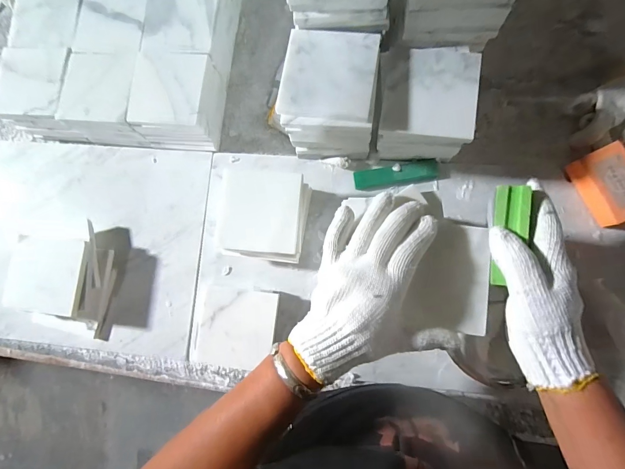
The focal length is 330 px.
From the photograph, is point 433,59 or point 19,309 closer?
point 433,59

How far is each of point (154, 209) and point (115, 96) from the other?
0.160 m

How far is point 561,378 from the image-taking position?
10.35 inches

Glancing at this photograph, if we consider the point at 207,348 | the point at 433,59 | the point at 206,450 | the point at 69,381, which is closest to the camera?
the point at 206,450

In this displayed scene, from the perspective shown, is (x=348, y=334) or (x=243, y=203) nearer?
(x=348, y=334)

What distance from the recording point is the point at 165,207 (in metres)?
0.494

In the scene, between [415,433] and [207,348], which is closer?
[415,433]

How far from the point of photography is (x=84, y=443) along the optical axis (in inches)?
49.60

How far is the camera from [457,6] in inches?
12.87

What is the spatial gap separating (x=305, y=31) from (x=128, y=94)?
253mm

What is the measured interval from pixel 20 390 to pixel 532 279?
181.7cm

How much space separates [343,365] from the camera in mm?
280

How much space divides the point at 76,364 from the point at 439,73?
25.22 inches

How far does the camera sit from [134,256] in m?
0.489

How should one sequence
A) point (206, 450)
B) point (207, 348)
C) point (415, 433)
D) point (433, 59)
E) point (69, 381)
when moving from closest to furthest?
point (206, 450)
point (415, 433)
point (433, 59)
point (207, 348)
point (69, 381)

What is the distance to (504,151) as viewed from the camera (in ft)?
1.514

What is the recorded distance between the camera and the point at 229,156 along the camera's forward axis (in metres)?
0.492

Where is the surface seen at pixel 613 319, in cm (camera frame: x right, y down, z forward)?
(37.5, 10.5, 40.5)

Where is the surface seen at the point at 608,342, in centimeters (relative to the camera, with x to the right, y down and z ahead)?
(37.1, 13.6, 40.8)

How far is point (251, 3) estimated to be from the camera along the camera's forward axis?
0.529 metres

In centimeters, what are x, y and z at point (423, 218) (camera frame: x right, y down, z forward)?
(10.3, -1.5, 30.3)

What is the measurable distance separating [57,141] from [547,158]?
2.440 feet

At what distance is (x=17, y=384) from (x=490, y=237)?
179.5 cm
